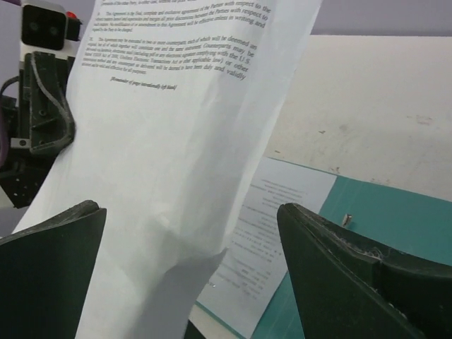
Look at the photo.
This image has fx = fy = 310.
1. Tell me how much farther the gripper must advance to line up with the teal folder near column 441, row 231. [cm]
11.2 cm
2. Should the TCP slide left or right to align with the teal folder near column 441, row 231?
right
